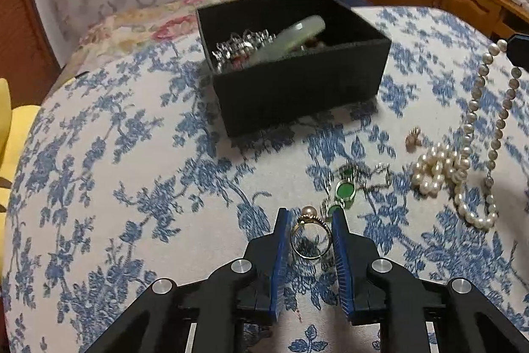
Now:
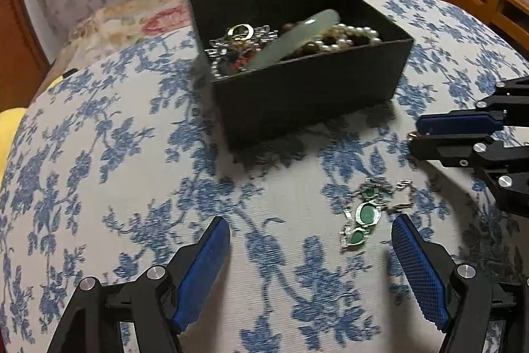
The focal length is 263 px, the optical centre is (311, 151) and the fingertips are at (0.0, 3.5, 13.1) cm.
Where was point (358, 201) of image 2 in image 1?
[337, 180]
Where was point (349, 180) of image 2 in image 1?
[331, 162]
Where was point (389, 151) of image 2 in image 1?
[370, 140]
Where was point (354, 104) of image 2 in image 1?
[340, 99]
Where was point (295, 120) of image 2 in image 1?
[287, 112]
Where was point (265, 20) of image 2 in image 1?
[265, 26]
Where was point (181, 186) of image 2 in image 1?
[185, 165]
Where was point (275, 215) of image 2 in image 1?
[264, 190]
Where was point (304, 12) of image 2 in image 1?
[296, 19]
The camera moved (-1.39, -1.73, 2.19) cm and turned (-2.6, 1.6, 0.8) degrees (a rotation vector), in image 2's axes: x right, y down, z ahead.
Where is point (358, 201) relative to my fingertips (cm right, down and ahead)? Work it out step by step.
Match in image 1: (337, 180)
Lens distortion: small
Corrected for the turn = (337, 180) rotated by (2.6, -1.6, -0.8) degrees = (330, 168)
Disparity in y = 168 - 201 = -33 px
Pixels from centre = 168 - 151 = 17 px
Depth = (focal length * move down - pixels from centre * move ahead) / disparity = (263 * (-1.73) - 17 * 2.19) / (-33) = (-454.99 - 37.23) / (-33) = -492.22 / (-33) = 14.9 cm
Right of the camera = (x - centre x) * depth / focal length = (358 - 311) * 14.9 / 263 = 2.7 cm
Down from the camera = (y - centre y) * depth / focal length = (201 - 151) * 14.9 / 263 = 2.8 cm
Offset = (right, down, depth) - fingertips = (2.7, 2.8, 14.9) - (0.0, 3.5, 13.1) = (2.7, -0.7, 1.8) cm
Between the fingers? no
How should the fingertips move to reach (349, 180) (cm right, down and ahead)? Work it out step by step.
Match in image 1: (331, 162)
Lens distortion: small
Corrected for the turn = (331, 162) rotated by (2.6, -1.6, -0.8) degrees = (324, 150)
Disparity in y = 150 - 180 = -30 px
Pixels from centre = 150 - 151 = -1 px
Depth = (focal length * move down - pixels from centre * move ahead) / disparity = (263 * (-1.73) - (-1) * 2.19) / (-30) = (-454.99 - (-2.19)) / (-30) = -452.8 / (-30) = 15.1 cm
Right of the camera = (x - centre x) * depth / focal length = (349 - 311) * 15.1 / 263 = 2.2 cm
Down from the camera = (y - centre y) * depth / focal length = (180 - 151) * 15.1 / 263 = 1.7 cm
Offset = (right, down, depth) - fingertips = (2.2, 1.7, 15.1) - (0.0, 3.5, 13.1) = (2.2, -1.8, 2.0) cm
Between the fingers? no
